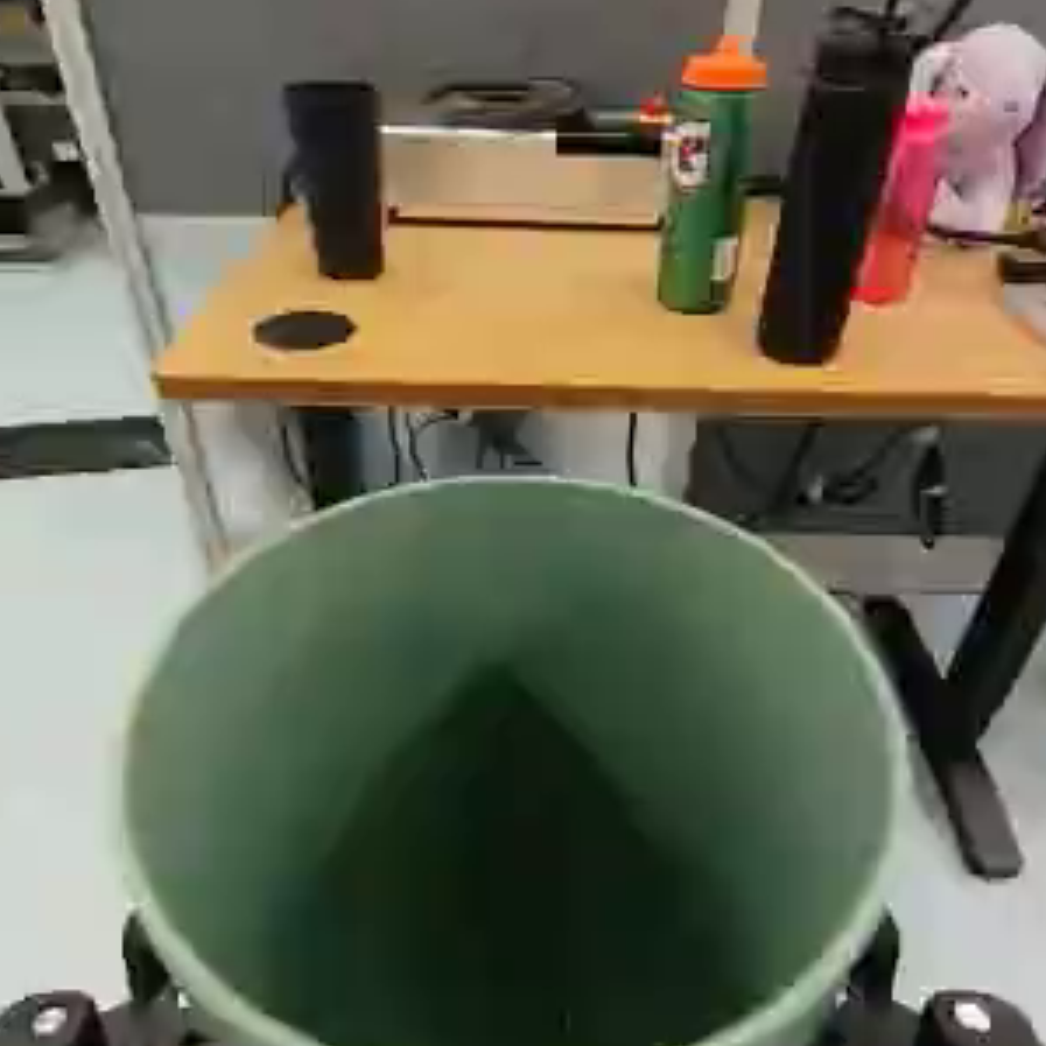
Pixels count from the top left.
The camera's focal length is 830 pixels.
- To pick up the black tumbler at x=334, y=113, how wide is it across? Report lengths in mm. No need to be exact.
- ~81 millimeters
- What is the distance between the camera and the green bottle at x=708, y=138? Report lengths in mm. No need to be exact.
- ~706 millimeters
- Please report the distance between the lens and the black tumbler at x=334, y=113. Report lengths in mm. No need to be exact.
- ~760 millimeters
